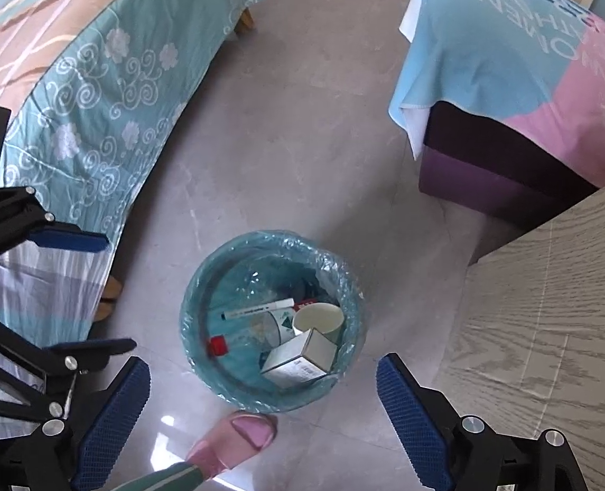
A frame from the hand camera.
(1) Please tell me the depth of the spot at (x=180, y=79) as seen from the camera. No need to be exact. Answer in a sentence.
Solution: Looking through the camera, the spot at (x=180, y=79) is about 63 cm away.
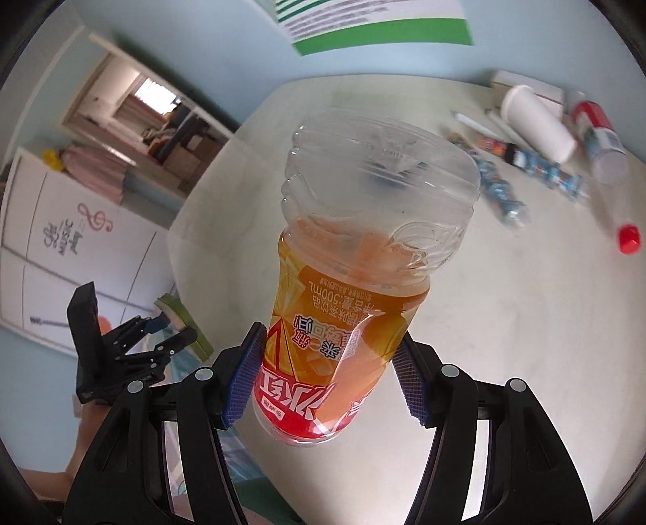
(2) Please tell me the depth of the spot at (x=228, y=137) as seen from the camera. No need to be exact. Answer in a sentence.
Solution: Looking through the camera, the spot at (x=228, y=137) is about 146 cm away.
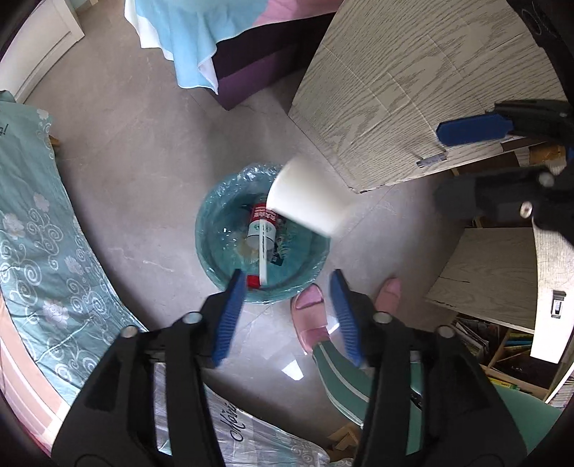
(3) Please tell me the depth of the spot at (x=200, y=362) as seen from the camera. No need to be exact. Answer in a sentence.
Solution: Looking through the camera, the spot at (x=200, y=362) is about 6 cm away.
